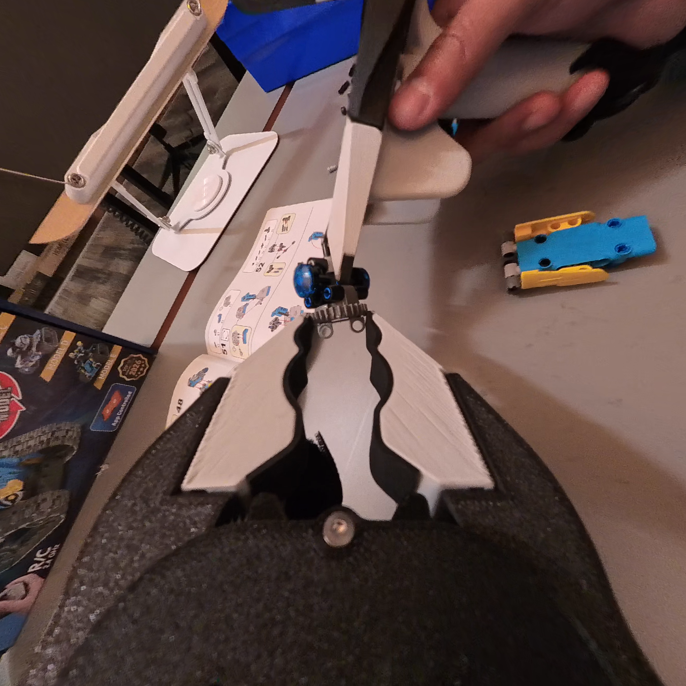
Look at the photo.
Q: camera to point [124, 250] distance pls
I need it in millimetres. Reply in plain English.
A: The estimated depth of point [124, 250] from the camera is 2404 mm.
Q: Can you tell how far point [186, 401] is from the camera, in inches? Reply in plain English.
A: From the lens, point [186, 401] is about 10.2 in away.
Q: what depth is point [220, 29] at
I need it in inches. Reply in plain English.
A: The camera is separated from point [220, 29] by 15.0 in.
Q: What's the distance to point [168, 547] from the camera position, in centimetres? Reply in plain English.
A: From where the picture was taken, point [168, 547] is about 5.2 cm away.
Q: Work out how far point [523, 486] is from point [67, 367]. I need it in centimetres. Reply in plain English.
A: The distance of point [523, 486] from point [67, 367] is about 37.1 cm.
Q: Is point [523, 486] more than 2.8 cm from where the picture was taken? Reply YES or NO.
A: YES
